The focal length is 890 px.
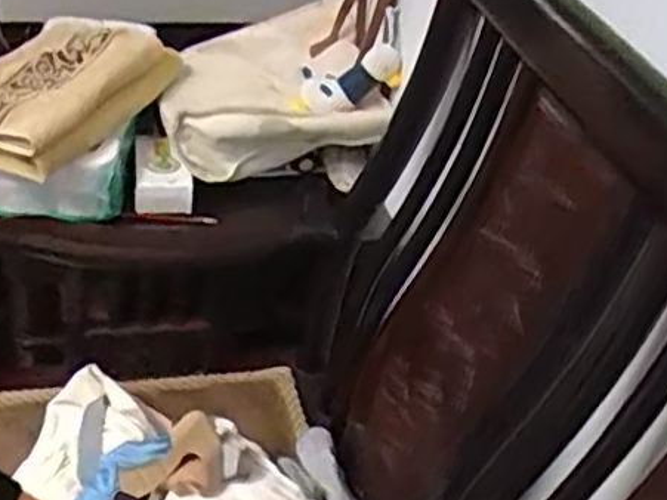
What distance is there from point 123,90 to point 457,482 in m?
0.69

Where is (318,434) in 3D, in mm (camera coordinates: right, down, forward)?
(-21, 254, 1232)

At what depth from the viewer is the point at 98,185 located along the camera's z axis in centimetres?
116.8

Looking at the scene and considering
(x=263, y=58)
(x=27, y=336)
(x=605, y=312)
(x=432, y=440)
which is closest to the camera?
(x=605, y=312)

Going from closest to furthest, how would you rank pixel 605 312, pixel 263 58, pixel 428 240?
1. pixel 605 312
2. pixel 428 240
3. pixel 263 58

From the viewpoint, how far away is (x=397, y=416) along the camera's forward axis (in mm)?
1046

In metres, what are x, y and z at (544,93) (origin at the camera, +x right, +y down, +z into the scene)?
(0.196, -0.145, 0.838)

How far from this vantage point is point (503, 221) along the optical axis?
916 millimetres

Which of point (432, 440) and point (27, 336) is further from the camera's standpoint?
point (27, 336)

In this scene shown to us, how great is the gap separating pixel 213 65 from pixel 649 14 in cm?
89.0

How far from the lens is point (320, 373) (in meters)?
1.29

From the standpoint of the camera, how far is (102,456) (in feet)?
3.50

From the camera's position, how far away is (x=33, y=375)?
1.33 meters

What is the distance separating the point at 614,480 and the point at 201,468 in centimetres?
44.8

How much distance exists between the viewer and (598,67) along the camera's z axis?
75.9 centimetres

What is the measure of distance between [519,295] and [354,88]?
0.58m

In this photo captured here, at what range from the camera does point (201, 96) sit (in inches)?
55.36

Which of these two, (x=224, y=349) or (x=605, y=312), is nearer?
(x=605, y=312)

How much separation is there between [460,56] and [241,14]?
1.00 meters

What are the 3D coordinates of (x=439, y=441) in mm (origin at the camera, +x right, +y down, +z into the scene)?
(116, 209, 985)

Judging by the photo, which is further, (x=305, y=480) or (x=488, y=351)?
(x=305, y=480)

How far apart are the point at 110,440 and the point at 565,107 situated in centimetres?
66.8

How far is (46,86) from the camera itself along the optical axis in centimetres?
122.9
